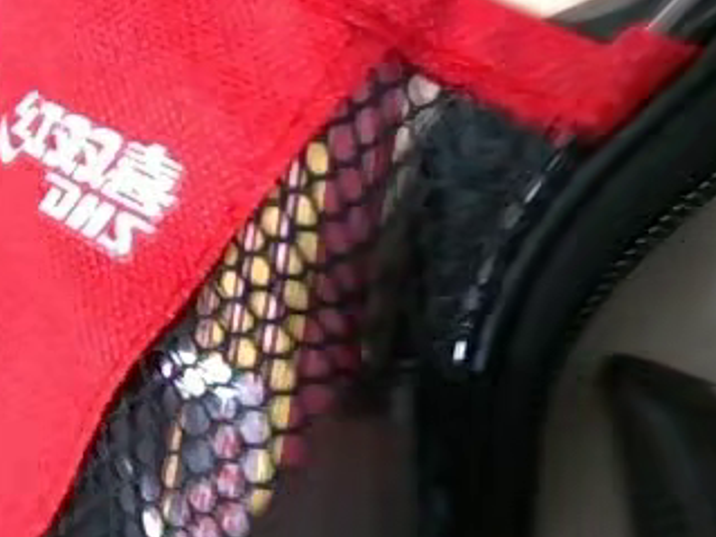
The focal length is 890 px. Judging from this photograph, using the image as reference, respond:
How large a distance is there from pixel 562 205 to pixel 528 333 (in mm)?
14

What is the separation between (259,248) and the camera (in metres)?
0.102

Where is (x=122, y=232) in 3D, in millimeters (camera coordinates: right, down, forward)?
(-29, -4, 114)

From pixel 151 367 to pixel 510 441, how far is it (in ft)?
0.152

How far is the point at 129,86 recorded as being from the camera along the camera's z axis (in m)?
0.113

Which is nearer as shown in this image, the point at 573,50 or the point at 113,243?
the point at 573,50

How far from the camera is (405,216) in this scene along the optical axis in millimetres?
93

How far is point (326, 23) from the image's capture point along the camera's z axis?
9.7 centimetres

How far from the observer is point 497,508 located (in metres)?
0.093

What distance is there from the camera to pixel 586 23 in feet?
0.279

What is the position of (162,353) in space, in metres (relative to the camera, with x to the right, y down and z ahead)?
(-0.024, 0.011, 0.111)

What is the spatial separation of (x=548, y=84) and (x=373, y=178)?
2.1 cm

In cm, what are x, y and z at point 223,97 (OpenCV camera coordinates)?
(-1.5, -1.9, 10.4)

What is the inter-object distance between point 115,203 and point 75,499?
0.042 meters

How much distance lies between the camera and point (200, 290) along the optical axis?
10.7 centimetres

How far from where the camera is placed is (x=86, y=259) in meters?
0.119

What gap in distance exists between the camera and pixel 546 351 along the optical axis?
0.298 feet
